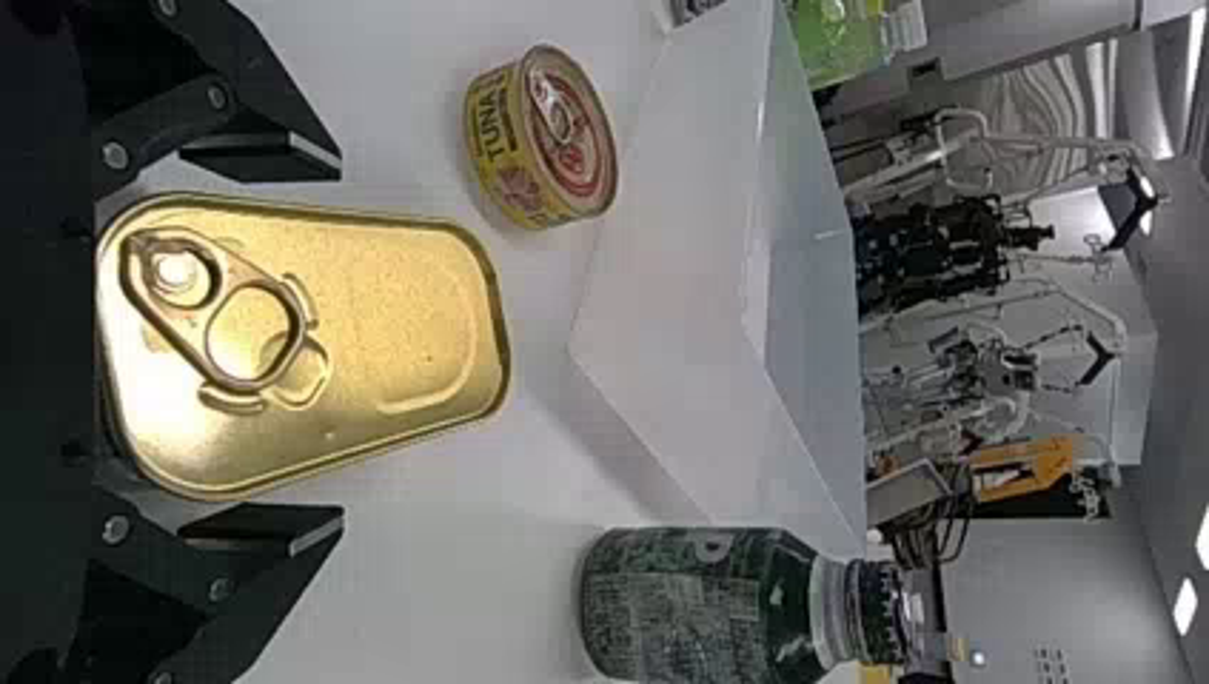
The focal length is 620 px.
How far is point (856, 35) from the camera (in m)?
0.55
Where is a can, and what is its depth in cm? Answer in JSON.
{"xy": [540, 132], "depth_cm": 25.5}
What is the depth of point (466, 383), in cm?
16.7
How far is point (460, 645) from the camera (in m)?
0.21
